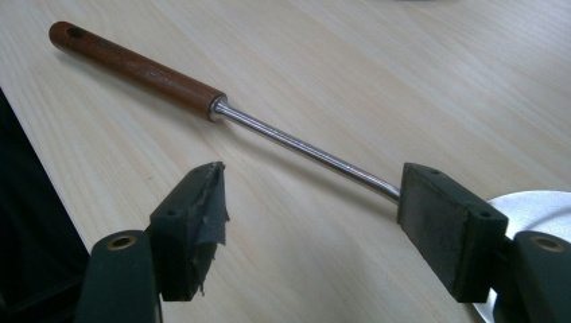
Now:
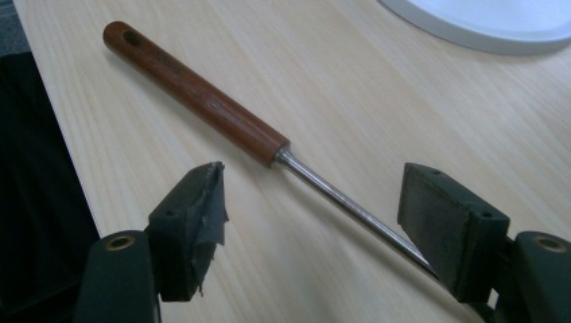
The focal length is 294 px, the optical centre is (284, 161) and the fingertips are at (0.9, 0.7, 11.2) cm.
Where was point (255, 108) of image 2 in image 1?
[196, 77]
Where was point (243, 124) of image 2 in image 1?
[179, 85]
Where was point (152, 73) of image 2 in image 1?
[96, 59]
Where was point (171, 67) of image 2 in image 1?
[112, 50]
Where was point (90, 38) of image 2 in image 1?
[41, 43]
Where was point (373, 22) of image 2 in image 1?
out of view
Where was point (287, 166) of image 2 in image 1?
[224, 114]
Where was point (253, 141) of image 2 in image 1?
[190, 98]
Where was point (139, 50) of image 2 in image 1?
[81, 41]
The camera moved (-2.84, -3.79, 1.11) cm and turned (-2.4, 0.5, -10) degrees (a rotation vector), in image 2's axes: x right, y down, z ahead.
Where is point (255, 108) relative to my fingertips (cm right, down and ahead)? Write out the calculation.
Match in image 1: (196, 77)
Lens distortion: small
Corrected for the turn = (196, 77) rotated by (2.4, -0.5, 10) degrees = (209, 49)
Shift in y = 49 - 108 = -59 px
Pixels from centre = 49 - 161 = -112 px
Depth = (focal length × move down - pixels from centre × move ahead) / shift = (294 × (-3.79) - (-112) × 1.11) / (-59) = (-1114.26 - (-124.32)) / (-59) = -989.94 / (-59) = 16.8 cm
Right of the camera = (x - centre x) × depth / focal length = (255 - 284) × 16.8 / 294 = -1.7 cm
Down from the camera = (y - centre y) × depth / focal length = (108 - 161) × 16.8 / 294 = -3.0 cm
From the fingertips = (right, down, depth) - fingertips = (-1.7, -3.0, 16.8) - (0.9, 0.7, 11.2) = (-2.6, -3.7, 5.6) cm
Between the fingers? no
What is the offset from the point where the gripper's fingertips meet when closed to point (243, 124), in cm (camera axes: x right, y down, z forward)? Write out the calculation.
Match in image 1: (179, 85)
Lens distortion: small
Corrected for the turn = (179, 85) rotated by (2.4, -0.5, 10) degrees = (191, 54)
Shift in y = 54 - 124 = -70 px
Pixels from centre = 54 - 161 = -107 px
Depth = (focal length × move down - pixels from centre × move ahead) / shift = (294 × (-3.79) - (-107) × 1.11) / (-70) = (-1114.26 - (-118.77)) / (-70) = -995.49 / (-70) = 14.2 cm
Right of the camera = (x - centre x) × depth / focal length = (243 - 284) × 14.2 / 294 = -2.0 cm
Down from the camera = (y - centre y) × depth / focal length = (124 - 161) × 14.2 / 294 = -1.8 cm
From the fingertips = (right, down, depth) - fingertips = (-2.0, -1.8, 14.2) - (0.9, 0.7, 11.2) = (-2.9, -2.5, 3.0) cm
Between the fingers? no
